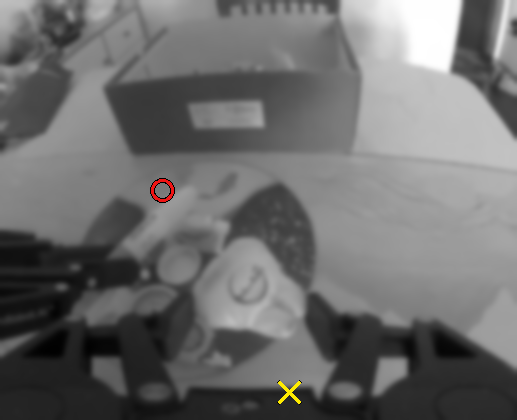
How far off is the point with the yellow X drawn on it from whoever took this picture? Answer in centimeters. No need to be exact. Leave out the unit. 6
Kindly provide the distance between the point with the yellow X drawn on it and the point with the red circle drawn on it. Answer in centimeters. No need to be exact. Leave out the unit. 31
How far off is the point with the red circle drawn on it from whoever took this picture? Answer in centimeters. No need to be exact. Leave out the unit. 34
